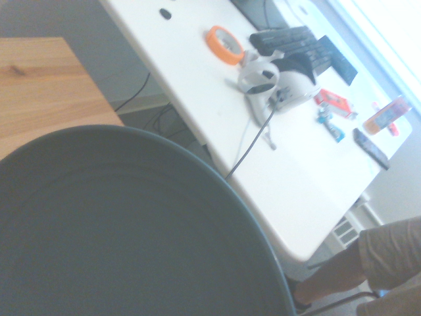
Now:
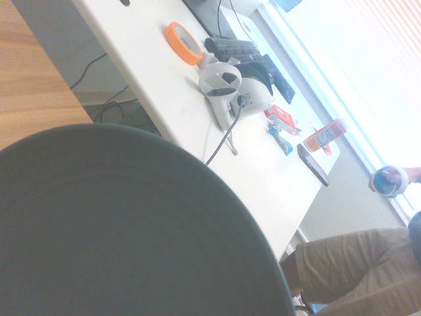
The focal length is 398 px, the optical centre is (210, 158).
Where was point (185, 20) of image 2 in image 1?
[230, 19]
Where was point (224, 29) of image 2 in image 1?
[275, 19]
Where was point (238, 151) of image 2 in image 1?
[277, 145]
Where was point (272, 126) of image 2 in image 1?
[322, 113]
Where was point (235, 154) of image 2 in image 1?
[274, 148]
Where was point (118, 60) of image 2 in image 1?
[156, 74]
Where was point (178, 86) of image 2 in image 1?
[216, 89]
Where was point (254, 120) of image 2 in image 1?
[302, 109]
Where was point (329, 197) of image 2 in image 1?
[405, 178]
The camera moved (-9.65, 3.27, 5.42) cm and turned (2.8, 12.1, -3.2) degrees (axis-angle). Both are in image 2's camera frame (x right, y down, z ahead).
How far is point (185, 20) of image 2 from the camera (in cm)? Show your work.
Same point in image 1: (230, 19)
Lens distortion: small
Without the rotation = (230, 19) rotated by (-2.8, -12.1, 3.2) degrees = (153, 38)
Shift in x = 153 - 185 = -32 px
Pixels from centre = 153 - 210 = -57 px
Depth = (focal length × move right - pixels from centre × move ahead) / shift = (398 × (-9.65) - (-57) × 5.42) / (-32) = (-3840.7 - (-308.94)) / (-32) = -3531.76 / (-32) = 110.4 cm
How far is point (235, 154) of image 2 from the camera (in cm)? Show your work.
Same point in image 1: (274, 148)
Lens distortion: small
Without the rotation = (274, 148) rotated by (-2.8, -12.1, 3.2) degrees = (189, 169)
Shift in x = 189 - 235 = -46 px
Pixels from centre = 189 - 210 = -21 px
Depth = (focal length × move right - pixels from centre × move ahead) / shift = (398 × (-9.65) - (-21) × 5.42) / (-46) = (-3840.7 - (-113.82)) / (-46) = -3726.88 / (-46) = 81.0 cm
